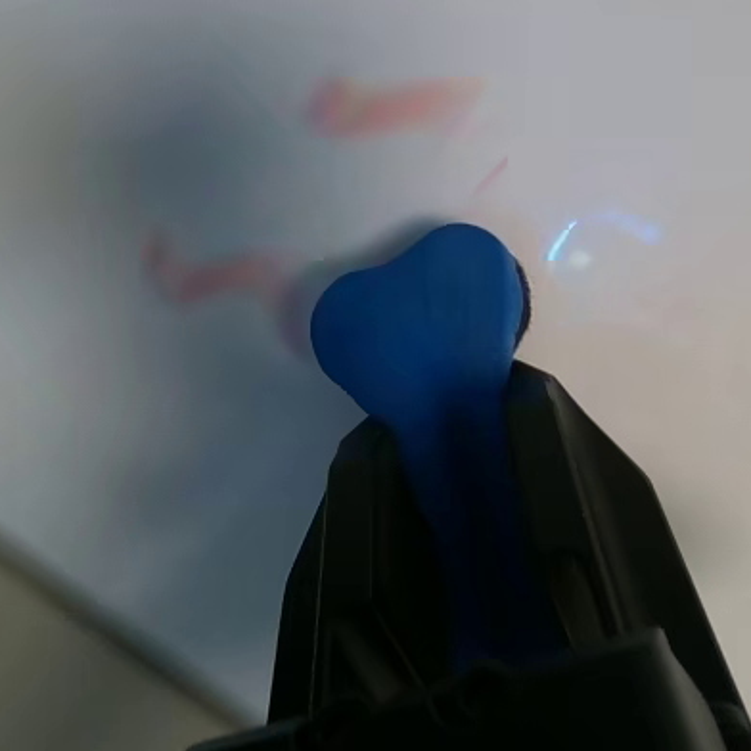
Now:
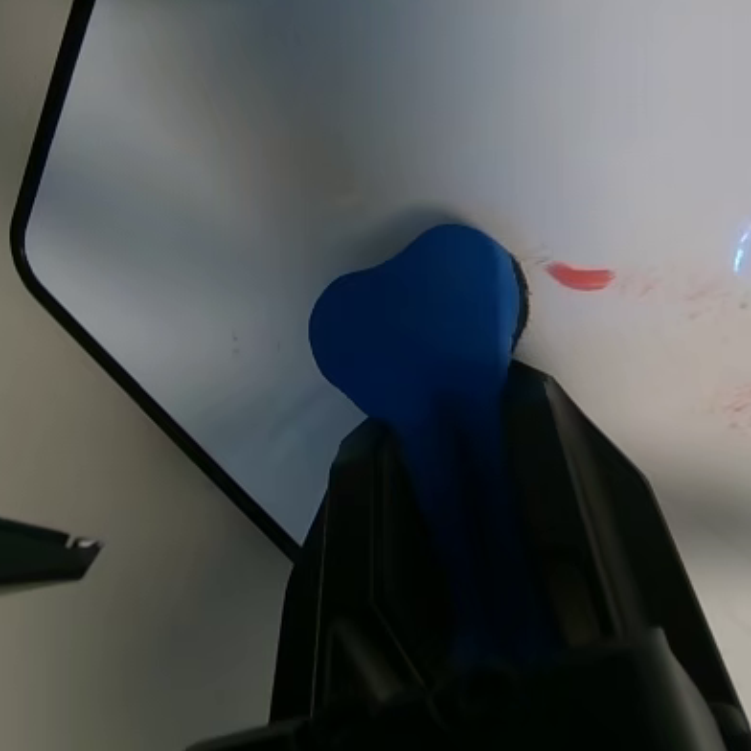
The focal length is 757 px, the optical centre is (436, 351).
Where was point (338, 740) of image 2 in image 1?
on the gripper
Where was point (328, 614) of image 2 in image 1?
on the gripper
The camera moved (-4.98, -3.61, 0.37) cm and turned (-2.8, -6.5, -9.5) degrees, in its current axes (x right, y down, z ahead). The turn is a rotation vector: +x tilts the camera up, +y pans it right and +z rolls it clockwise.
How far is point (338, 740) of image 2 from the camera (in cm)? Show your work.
Same point in image 1: it moves with the camera, so can't triangulate
Estimated depth ≈ 7.0 cm
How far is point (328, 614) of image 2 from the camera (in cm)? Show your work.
Same point in image 1: it moves with the camera, so can't triangulate
Estimated depth ≈ 9.1 cm
